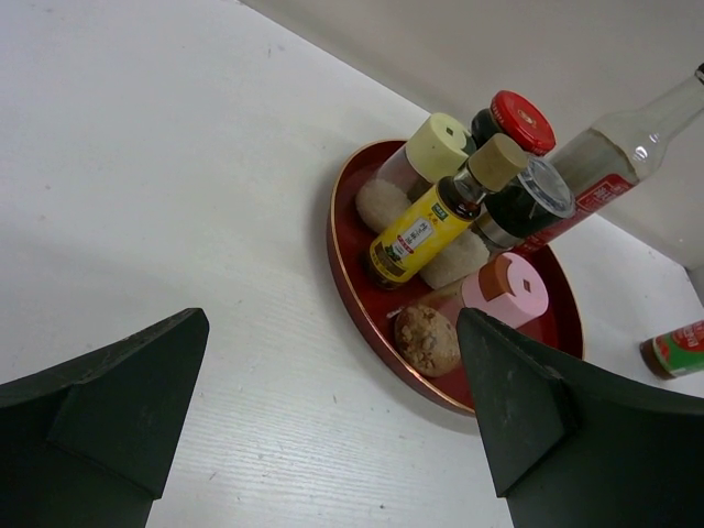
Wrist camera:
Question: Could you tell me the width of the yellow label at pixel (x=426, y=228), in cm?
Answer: ~3.9cm

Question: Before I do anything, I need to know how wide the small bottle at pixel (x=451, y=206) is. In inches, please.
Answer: ~1.4in

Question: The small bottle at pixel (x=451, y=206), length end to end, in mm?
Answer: ~149mm

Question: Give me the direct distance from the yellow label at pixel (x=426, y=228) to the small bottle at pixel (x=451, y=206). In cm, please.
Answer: ~2.5cm

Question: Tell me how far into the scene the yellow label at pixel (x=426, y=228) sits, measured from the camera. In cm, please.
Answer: ~30.3cm

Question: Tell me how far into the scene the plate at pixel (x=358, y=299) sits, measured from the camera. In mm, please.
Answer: ~316mm

